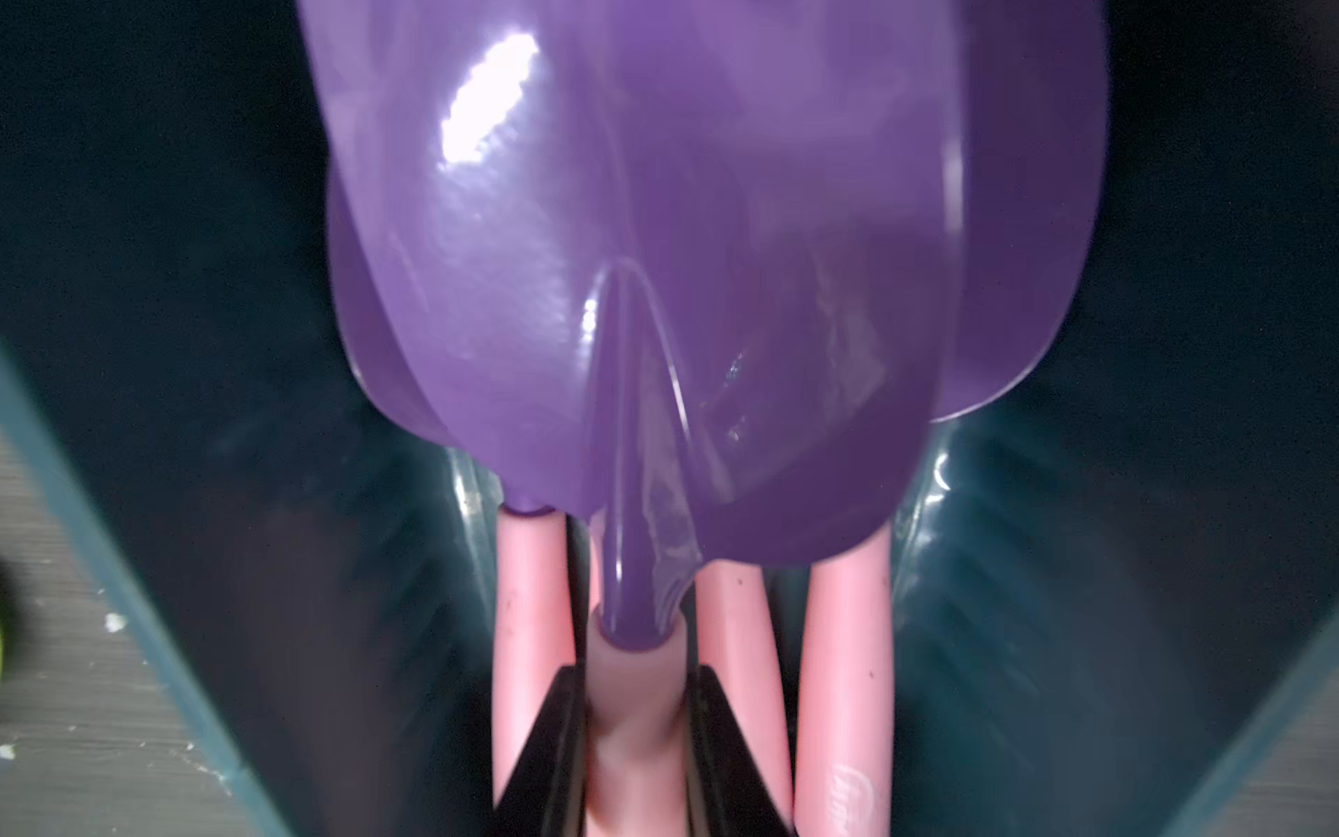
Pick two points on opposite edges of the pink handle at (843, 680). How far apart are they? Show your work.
Actual size: about 2.3 cm
Opposite edges: (801, 679), (893, 682)
Size in the image = sqrt((893 - 801)^2 + (682 - 679)^2) = 92 px
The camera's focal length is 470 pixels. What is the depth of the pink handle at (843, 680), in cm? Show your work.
Distance = focal length * actual size / size in the image = 470 * 2.3 / 92 = 11.8 cm
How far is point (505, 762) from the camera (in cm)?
11.6
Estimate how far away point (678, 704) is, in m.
0.08
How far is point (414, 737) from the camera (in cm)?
12.2
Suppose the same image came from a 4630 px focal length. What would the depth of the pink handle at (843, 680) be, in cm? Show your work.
Distance = focal length * actual size / size in the image = 4630 * 2.3 / 92 = 115.8 cm
